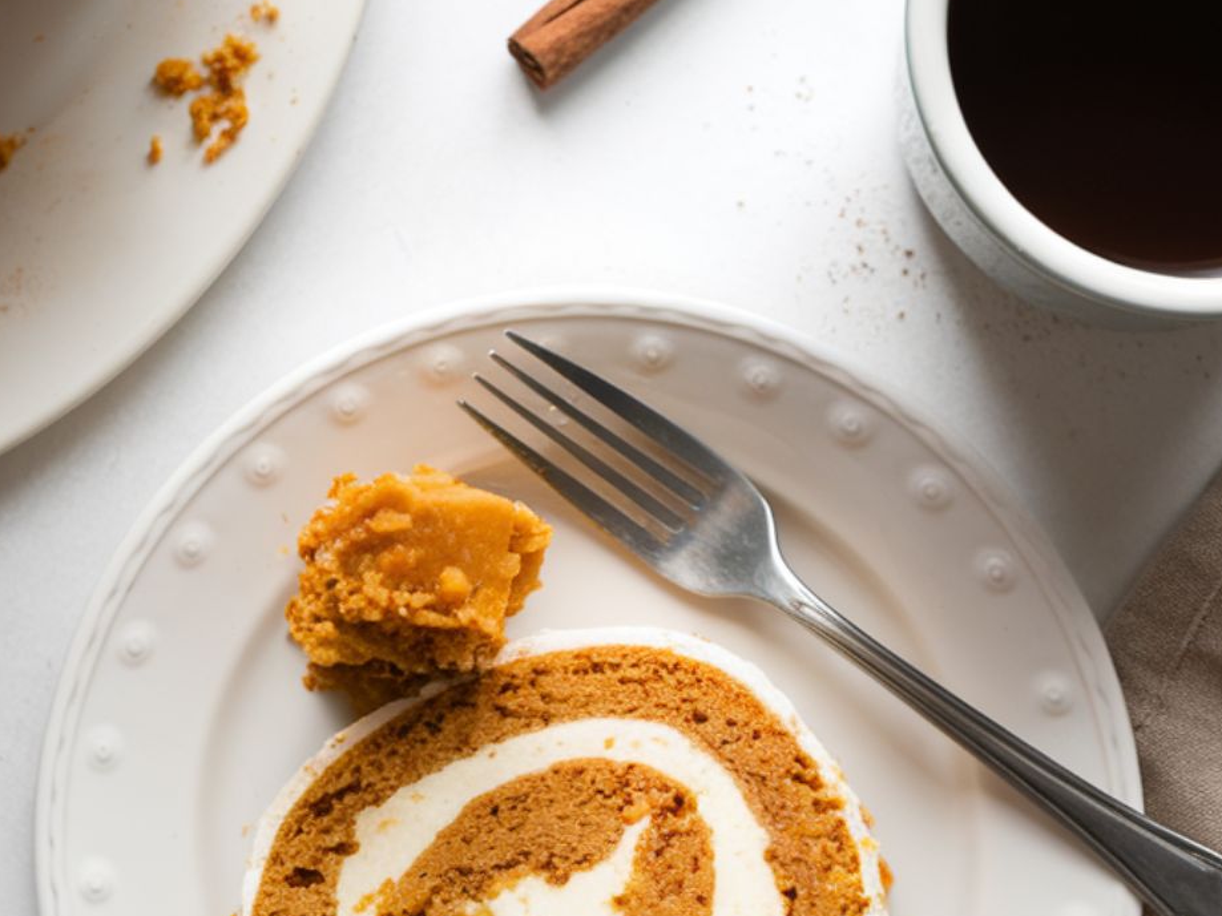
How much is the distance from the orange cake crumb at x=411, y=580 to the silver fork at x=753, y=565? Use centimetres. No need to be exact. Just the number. 7
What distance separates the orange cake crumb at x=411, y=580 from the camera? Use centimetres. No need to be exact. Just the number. 43
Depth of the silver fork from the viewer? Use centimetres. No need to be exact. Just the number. 46
